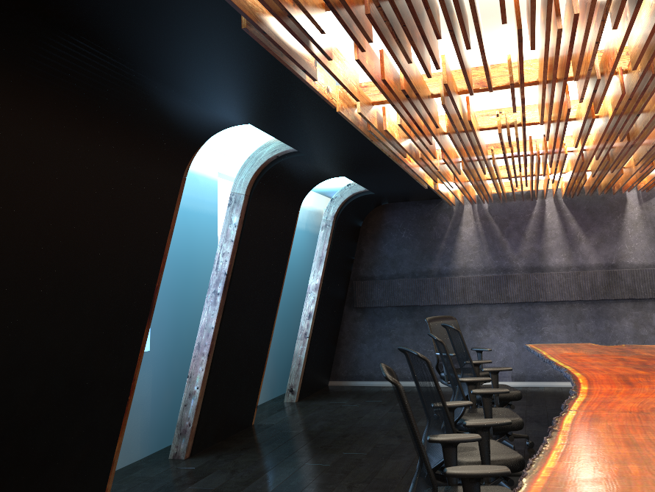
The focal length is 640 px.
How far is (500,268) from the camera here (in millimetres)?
10909

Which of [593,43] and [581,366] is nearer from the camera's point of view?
[593,43]

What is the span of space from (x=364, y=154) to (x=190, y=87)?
293cm

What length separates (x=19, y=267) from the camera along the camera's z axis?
13.3ft

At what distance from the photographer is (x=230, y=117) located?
519cm

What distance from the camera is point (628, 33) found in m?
3.38

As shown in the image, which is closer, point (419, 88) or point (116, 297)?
point (419, 88)

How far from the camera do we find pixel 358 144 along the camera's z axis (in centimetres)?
643

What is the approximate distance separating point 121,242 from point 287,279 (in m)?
6.50

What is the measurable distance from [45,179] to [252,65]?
1507mm

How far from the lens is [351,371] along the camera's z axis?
38.0ft

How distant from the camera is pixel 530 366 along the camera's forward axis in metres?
10.7

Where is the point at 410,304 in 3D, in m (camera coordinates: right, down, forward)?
(1.41, 0.97, 11.30)

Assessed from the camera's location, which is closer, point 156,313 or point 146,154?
point 146,154

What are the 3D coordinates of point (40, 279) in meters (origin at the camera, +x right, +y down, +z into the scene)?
(-1.87, 0.22, 4.26)

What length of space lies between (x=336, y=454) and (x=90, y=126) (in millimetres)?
4267

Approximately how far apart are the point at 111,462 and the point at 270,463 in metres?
1.64

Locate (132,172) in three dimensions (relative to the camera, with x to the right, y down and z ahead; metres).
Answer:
(-1.50, -0.56, 4.90)

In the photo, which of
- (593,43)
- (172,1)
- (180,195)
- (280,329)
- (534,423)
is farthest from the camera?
(280,329)

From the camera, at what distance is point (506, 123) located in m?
5.85

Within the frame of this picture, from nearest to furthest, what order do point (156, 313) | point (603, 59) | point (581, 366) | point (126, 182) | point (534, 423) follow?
point (603, 59) < point (126, 182) < point (581, 366) < point (156, 313) < point (534, 423)

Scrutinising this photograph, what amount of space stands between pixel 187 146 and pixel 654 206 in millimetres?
7984

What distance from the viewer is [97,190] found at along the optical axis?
15.0 ft
